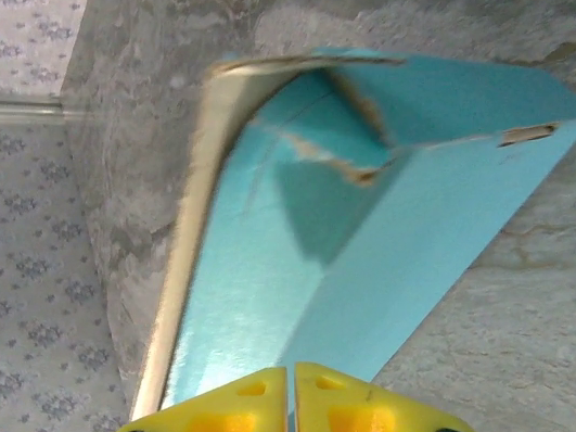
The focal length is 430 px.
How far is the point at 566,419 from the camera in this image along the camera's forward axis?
18.4cm

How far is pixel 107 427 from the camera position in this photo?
27.08 inches

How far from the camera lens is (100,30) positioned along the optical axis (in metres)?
0.591

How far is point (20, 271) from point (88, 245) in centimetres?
11.7

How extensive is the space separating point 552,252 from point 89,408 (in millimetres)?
732

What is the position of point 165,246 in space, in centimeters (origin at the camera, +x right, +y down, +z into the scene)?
(-14.5, 3.7, 49.9)

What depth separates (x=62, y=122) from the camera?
82.2 cm

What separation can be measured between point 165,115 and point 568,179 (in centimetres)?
39.0

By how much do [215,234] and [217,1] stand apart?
33.3 cm

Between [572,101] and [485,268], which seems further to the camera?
[485,268]

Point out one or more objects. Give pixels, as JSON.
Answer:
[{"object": "box", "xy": [372, 237]}]

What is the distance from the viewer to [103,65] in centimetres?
59.6

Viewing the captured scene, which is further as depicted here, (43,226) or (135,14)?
(43,226)

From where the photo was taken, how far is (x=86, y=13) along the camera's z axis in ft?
2.072

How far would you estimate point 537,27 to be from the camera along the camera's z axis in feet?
0.584

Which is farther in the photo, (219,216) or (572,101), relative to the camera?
(572,101)

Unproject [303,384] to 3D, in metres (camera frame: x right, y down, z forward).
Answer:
(0.003, 0.032, 0.079)

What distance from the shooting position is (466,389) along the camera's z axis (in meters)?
0.219
